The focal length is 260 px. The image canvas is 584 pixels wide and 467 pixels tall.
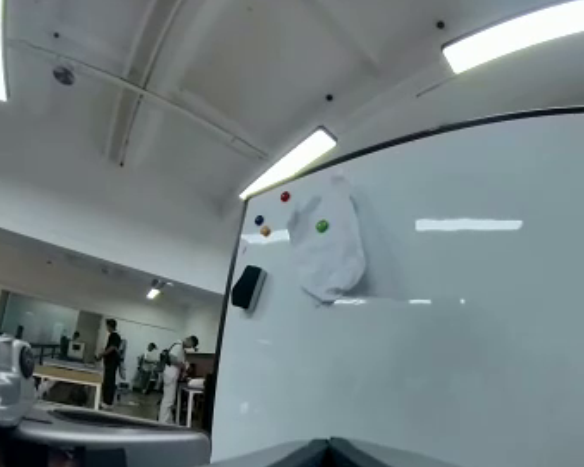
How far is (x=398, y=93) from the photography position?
2.166m

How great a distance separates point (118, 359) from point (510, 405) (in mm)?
5766

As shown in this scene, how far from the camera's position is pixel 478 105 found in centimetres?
180.3

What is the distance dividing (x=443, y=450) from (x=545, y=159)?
1.839 ft

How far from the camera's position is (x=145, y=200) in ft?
11.770

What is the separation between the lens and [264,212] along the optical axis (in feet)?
2.650

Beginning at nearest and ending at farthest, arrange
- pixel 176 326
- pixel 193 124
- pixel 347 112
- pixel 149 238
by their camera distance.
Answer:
pixel 347 112 < pixel 193 124 < pixel 149 238 < pixel 176 326

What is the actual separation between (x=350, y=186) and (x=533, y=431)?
1.894ft

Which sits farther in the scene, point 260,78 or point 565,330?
point 260,78

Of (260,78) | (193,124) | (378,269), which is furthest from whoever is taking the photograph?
(193,124)

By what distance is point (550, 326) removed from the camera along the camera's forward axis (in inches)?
9.99

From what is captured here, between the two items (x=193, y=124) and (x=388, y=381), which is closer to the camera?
(x=388, y=381)

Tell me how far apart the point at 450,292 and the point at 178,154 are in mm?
3434

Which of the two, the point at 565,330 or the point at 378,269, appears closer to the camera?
the point at 565,330

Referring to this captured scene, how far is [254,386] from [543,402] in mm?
567

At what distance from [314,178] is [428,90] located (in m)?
1.948

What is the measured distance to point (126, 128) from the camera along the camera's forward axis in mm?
2758

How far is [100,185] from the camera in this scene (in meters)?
3.259

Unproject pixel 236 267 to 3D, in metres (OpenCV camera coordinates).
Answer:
(-0.164, 0.098, 0.768)

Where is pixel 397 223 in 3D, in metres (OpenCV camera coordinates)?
(0.210, -0.028, 0.508)

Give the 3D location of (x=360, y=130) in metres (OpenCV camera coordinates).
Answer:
(0.613, -0.984, 2.415)

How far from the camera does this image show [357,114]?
2430mm

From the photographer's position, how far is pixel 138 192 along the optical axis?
354.2cm
